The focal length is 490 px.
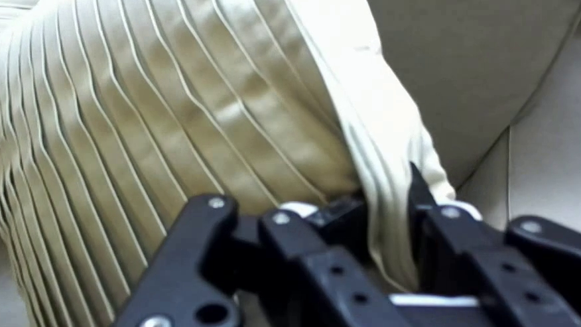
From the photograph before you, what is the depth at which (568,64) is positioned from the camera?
0.600m

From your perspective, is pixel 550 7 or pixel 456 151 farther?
pixel 456 151

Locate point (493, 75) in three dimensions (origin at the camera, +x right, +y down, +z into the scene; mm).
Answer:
(201, -87, 480)

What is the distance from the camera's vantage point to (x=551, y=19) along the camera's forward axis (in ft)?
1.474

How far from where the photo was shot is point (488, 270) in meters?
0.102

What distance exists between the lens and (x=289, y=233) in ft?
0.390

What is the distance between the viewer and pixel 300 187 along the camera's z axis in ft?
0.522

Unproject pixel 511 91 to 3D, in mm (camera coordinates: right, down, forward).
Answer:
(227, -74, 497)

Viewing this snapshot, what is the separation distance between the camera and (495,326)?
9.5 cm

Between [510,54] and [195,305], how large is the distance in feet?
1.497

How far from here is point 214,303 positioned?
96 mm

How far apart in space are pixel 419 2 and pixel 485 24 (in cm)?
6.8

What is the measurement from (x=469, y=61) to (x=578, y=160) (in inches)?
6.41

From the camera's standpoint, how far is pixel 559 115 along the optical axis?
0.543 metres

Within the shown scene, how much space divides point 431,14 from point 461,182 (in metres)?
0.217

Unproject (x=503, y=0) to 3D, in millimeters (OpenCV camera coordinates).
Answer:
(190, -145, 429)

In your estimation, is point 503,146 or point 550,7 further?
point 503,146

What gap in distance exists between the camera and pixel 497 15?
0.438 metres

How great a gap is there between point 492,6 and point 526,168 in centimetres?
17.2
